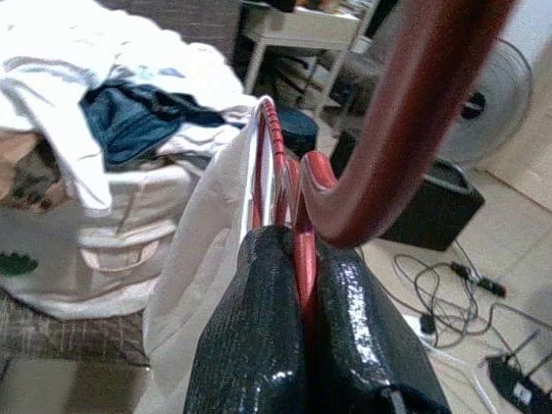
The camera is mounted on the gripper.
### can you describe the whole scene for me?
it's a cluttered room seen from just behind a gripper with dark fingers and red parts. on the left, mostly white clothes are heaped on top of a pale fabric bag or basket. on the right there's a fan, a black box-like object and tangled cables on a light floor, with a white desk further back.

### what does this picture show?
a gripper with dark, shiny fingers and red parts is in front of a pile of clothes in a room with a fan and some loose cables.

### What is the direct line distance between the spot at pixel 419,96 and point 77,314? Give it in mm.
approximately 630 mm

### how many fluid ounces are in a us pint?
there are 16 fluid ounces in a us pint.

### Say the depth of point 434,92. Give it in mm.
approximately 47 mm

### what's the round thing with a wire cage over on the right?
an electric fan

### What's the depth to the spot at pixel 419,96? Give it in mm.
approximately 47 mm

